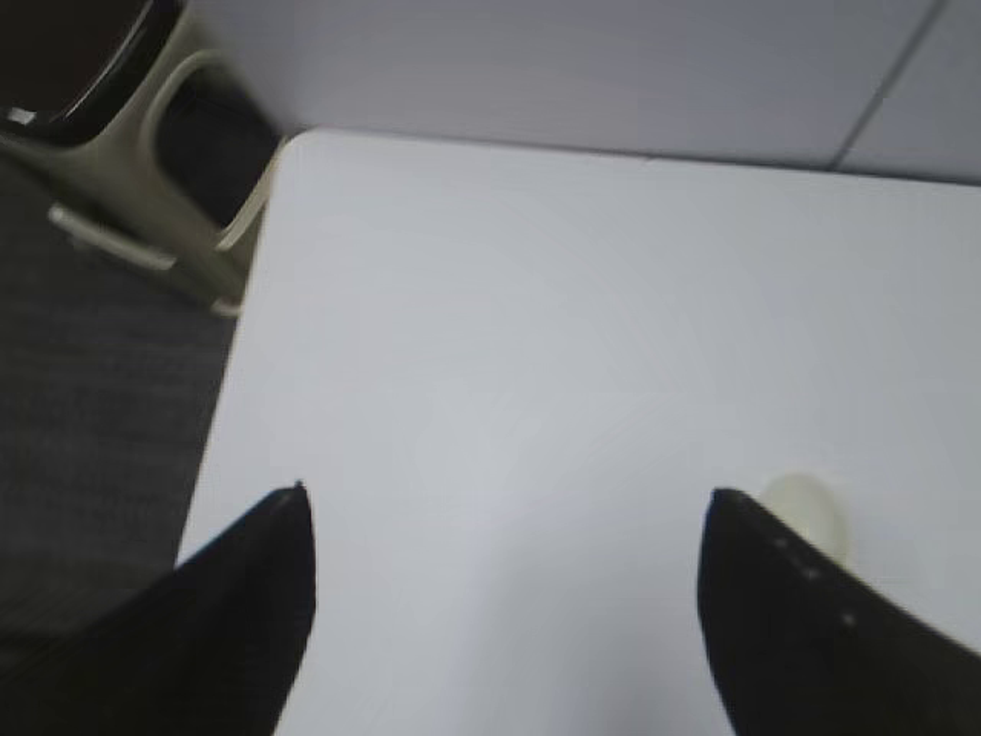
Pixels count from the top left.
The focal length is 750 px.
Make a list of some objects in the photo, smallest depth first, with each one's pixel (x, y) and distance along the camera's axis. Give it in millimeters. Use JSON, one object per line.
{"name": "white round object", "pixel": [802, 502], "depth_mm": 434}
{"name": "beige chair", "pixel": [114, 190], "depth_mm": 1015}

